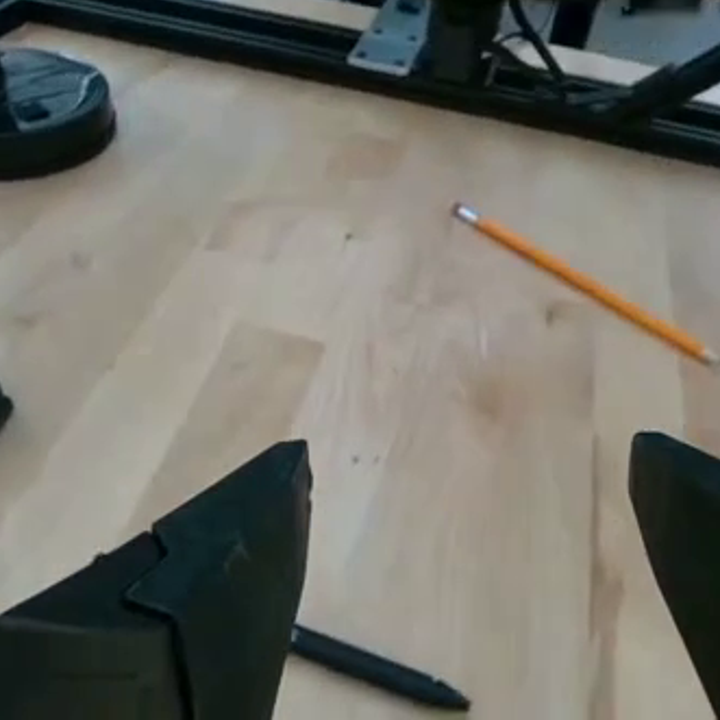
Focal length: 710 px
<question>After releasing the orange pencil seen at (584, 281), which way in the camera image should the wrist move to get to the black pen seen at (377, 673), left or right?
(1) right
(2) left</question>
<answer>2</answer>
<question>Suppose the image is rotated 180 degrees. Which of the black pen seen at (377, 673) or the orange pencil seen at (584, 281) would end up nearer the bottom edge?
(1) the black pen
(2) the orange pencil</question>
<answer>2</answer>
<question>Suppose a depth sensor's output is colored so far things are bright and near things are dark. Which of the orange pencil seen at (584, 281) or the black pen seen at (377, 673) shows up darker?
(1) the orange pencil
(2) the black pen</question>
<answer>2</answer>
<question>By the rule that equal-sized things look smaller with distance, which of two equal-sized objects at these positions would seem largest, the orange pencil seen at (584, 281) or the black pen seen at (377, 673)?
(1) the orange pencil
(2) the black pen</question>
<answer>2</answer>
